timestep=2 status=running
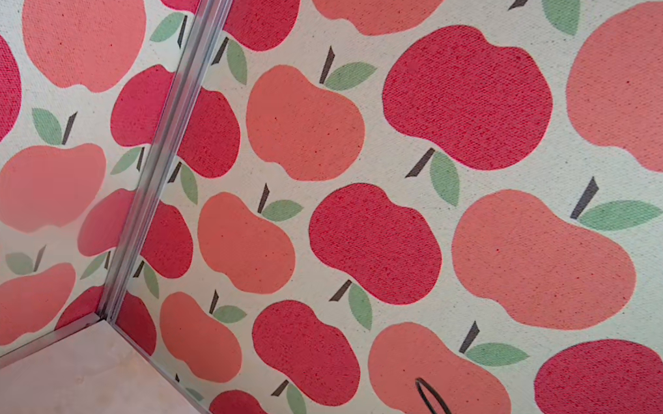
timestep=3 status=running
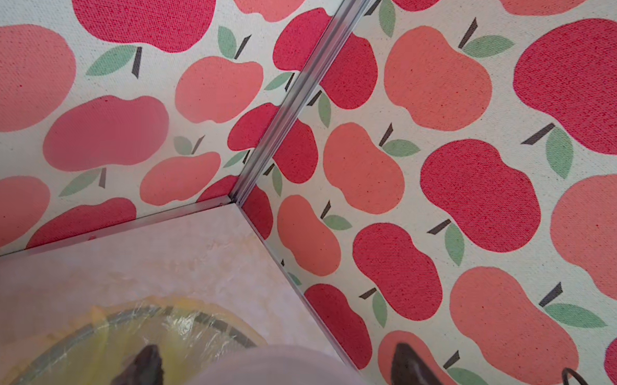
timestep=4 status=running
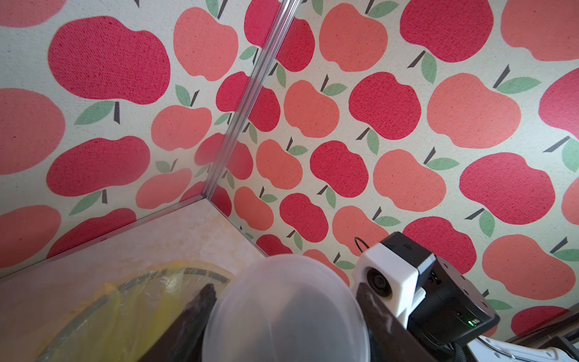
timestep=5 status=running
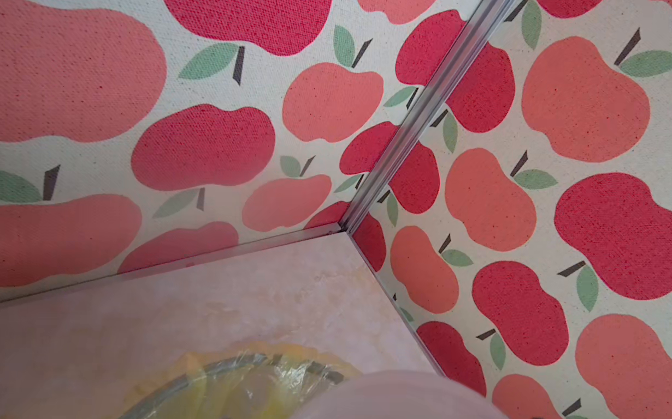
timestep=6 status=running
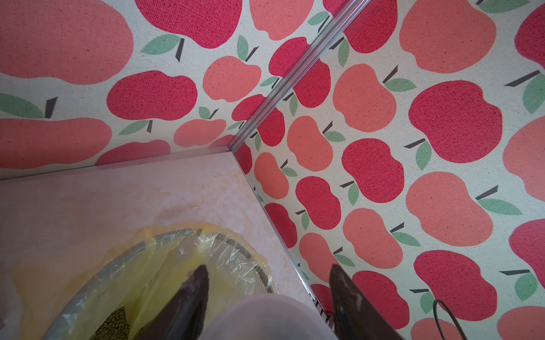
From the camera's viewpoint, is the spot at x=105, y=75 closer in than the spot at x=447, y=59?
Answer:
yes
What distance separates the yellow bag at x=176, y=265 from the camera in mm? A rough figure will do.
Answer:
226 mm
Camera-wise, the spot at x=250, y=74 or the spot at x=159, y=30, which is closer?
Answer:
the spot at x=159, y=30
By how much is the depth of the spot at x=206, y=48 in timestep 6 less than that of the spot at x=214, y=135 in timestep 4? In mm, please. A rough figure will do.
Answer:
296 mm
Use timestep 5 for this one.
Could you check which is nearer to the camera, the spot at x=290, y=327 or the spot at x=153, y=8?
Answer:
the spot at x=153, y=8
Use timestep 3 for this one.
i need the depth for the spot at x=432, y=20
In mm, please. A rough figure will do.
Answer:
596 mm
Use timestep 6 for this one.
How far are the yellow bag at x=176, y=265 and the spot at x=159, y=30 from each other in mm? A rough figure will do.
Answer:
341 mm
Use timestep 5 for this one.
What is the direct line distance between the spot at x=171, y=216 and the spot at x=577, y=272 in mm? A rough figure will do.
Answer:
616 mm
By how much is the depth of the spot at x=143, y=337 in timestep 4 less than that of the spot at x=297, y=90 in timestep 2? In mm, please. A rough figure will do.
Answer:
411 mm
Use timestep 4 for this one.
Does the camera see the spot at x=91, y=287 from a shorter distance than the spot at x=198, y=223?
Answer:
yes
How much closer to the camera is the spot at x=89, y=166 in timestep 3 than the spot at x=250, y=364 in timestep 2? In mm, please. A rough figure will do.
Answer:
240 mm
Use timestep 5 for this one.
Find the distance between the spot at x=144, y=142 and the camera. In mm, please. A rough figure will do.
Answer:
449 mm
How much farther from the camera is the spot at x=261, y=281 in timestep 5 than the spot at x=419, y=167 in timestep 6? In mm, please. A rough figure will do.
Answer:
144 mm
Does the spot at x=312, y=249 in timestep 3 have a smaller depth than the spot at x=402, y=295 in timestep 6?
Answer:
no
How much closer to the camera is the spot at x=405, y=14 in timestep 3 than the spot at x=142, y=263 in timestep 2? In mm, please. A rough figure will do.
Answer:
165 mm
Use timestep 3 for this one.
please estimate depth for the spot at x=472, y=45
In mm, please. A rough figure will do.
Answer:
571 mm
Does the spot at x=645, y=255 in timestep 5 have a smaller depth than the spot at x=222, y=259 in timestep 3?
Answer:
yes
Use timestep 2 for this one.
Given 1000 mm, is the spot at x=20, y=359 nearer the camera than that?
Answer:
yes
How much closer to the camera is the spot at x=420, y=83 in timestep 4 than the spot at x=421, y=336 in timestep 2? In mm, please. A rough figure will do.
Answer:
143 mm
